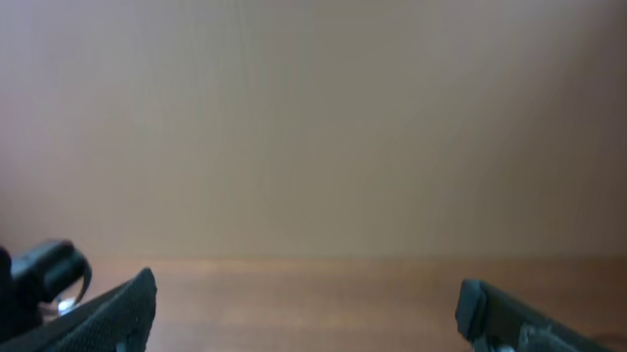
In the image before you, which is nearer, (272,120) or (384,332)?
(384,332)

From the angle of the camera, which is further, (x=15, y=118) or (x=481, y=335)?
(x=15, y=118)

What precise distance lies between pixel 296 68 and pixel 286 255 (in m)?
0.408

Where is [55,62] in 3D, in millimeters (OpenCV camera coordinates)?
(-494, -217, 605)

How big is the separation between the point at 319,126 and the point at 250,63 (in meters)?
0.165

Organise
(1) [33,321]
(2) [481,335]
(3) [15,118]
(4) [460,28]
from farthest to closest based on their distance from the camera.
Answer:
(3) [15,118], (4) [460,28], (1) [33,321], (2) [481,335]

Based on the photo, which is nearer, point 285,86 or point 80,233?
point 285,86

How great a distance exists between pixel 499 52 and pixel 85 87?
2.472 ft

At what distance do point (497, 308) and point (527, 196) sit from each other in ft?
2.082

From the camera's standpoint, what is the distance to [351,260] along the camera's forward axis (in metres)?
0.702

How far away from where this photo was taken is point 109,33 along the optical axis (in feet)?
1.866

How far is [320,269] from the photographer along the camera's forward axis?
68.5 cm

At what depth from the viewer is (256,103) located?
59.4 cm

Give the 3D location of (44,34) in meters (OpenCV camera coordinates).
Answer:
(-0.494, -0.261, 0.581)

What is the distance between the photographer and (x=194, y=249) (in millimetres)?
760

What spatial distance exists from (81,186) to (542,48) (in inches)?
37.32

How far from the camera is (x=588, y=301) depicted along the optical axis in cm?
53.9

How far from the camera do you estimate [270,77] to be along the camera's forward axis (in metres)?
0.571

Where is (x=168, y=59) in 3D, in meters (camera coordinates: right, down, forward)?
(-0.263, -0.211, 0.578)

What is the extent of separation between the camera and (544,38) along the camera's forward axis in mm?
495

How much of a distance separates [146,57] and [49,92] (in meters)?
0.235

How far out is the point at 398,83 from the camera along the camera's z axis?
550mm

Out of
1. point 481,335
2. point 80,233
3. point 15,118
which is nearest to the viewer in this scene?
point 481,335
